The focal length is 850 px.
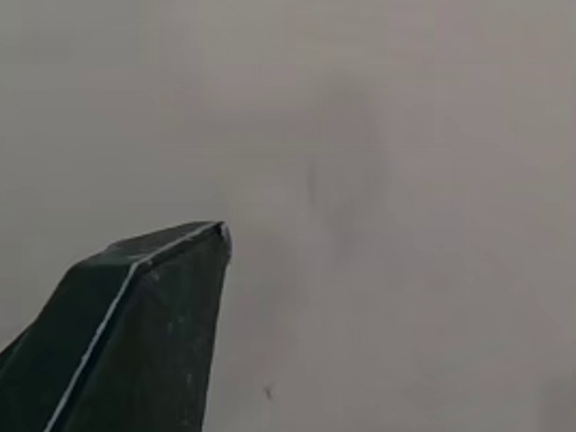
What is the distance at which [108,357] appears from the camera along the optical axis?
2.79 inches

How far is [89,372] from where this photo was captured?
2.71 inches

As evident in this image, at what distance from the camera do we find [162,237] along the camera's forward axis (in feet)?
0.314

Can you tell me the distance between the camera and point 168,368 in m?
0.085

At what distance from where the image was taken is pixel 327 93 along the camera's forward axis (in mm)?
207

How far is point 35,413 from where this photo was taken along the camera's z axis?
6.6 centimetres

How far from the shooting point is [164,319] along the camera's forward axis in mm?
84

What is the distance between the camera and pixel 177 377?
0.287ft

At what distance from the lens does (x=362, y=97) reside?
0.208m
